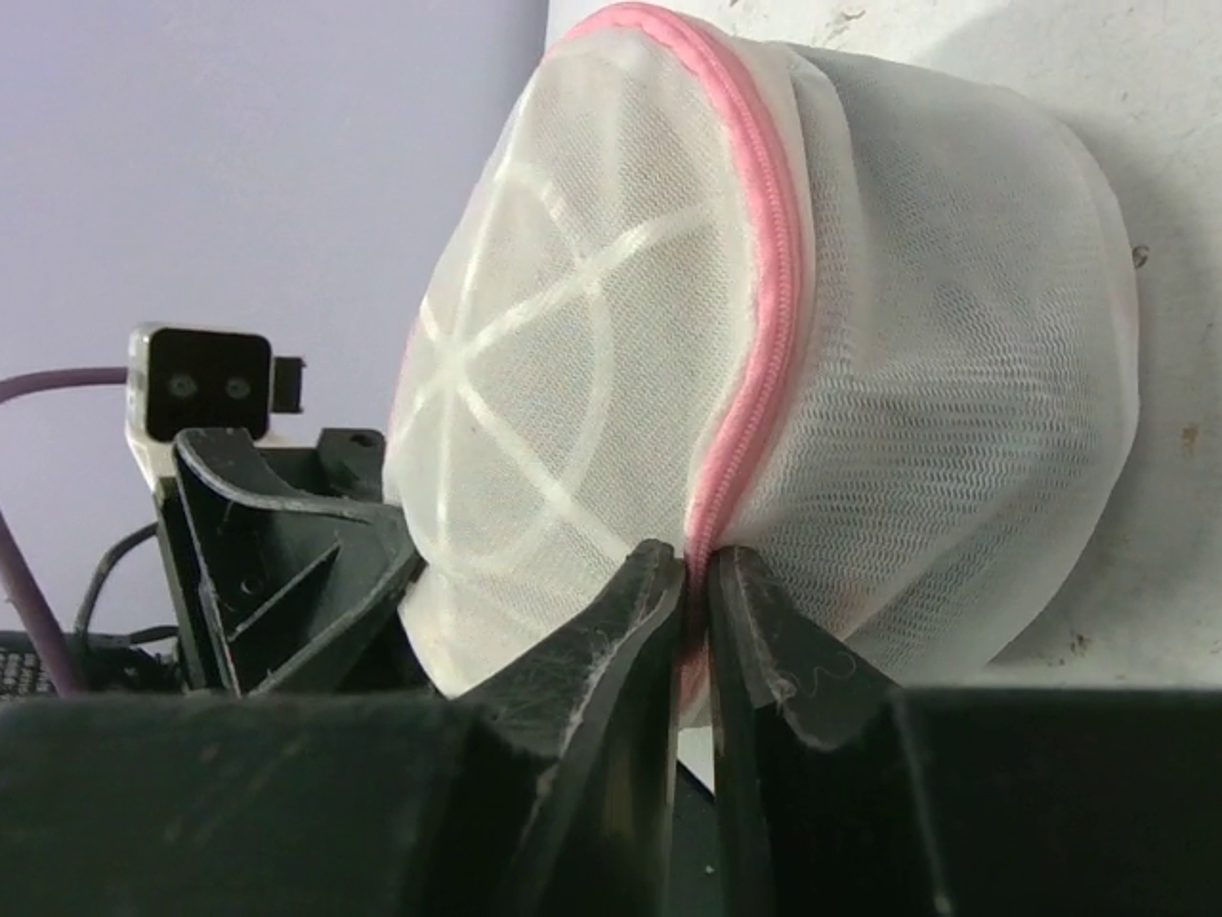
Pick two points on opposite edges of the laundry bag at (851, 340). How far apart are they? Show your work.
Real size ≈ 16.4 cm
Edge pixels: (408, 353), (1137, 333)
Size in pixels = √((1137 − 408)² + (353 − 333)²) = 729 px
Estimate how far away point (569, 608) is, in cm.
16.8
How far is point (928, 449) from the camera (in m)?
0.142
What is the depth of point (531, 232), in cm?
16.8
